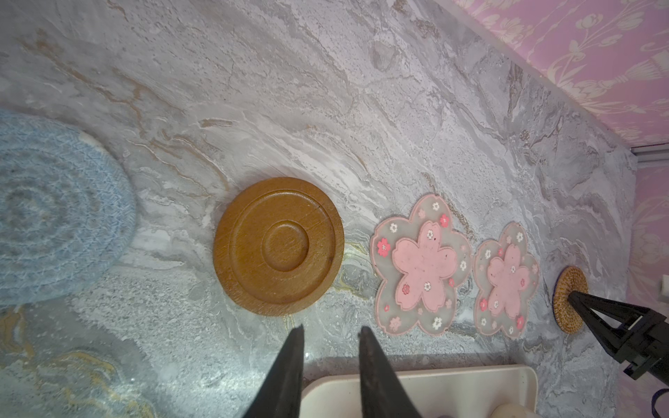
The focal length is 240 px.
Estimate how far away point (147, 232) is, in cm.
16.8
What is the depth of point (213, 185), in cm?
18.5
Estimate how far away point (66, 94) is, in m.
0.15
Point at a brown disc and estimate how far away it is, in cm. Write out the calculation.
Location: (279, 246)
Opposite edges: (213, 246), (343, 246)
Span in the image = 343 - 213 = 130 px
True span ≈ 10.8 cm
Distance = focal length × true span / span in the image = 240 × 10.8 / 130 = 19.9 cm
